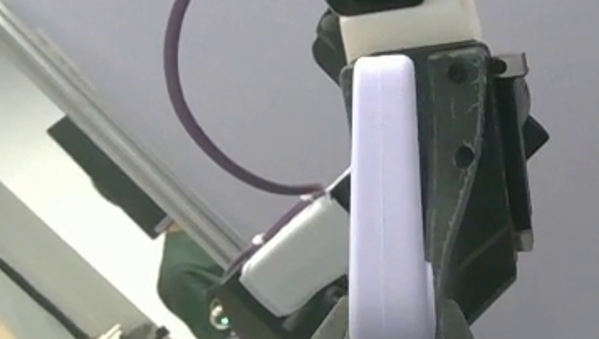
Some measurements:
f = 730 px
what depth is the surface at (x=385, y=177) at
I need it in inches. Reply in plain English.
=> From the lens, the surface at (x=385, y=177) is about 4.9 inches away.
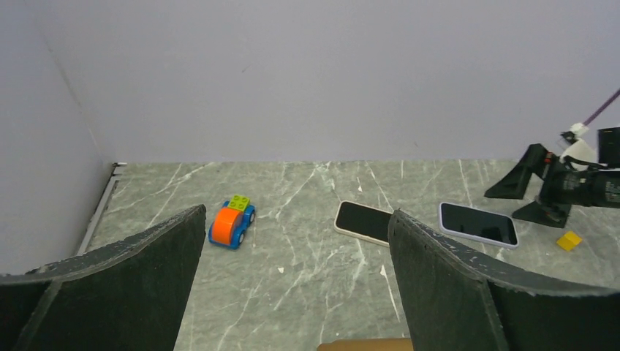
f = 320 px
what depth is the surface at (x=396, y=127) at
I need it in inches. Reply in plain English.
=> From the lens, the surface at (x=396, y=127) is about 27.5 inches away.
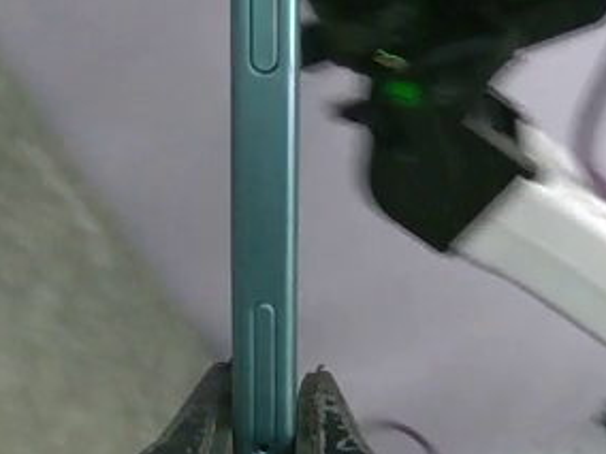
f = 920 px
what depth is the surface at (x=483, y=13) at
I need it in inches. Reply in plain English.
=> From the lens, the surface at (x=483, y=13) is about 14.3 inches away.
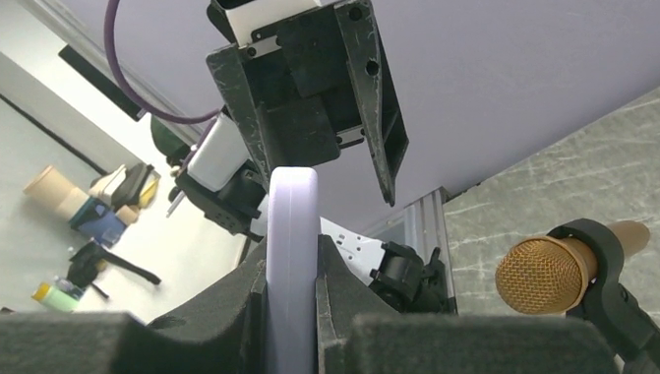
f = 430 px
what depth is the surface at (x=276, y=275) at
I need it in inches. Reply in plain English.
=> From the lens, the surface at (x=276, y=275) is about 3.9 inches away.
